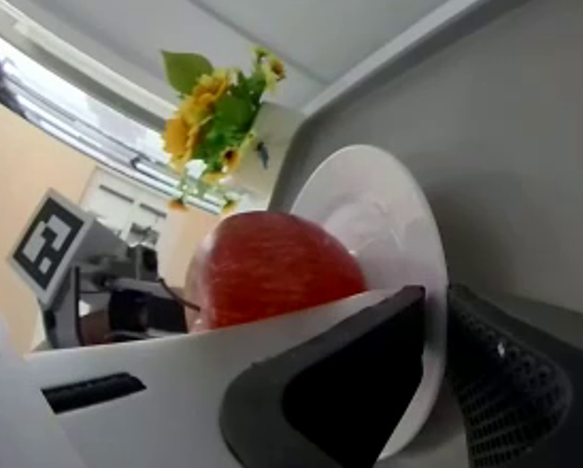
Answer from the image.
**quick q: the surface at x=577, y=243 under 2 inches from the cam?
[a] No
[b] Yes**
a

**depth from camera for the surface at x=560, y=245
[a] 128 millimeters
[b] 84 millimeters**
b

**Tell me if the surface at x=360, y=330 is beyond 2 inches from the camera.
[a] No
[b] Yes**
b

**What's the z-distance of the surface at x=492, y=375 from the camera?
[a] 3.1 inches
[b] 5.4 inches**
a

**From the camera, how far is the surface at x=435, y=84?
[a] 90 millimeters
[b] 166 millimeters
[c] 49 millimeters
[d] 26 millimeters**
b

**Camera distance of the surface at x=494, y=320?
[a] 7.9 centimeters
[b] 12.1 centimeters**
a

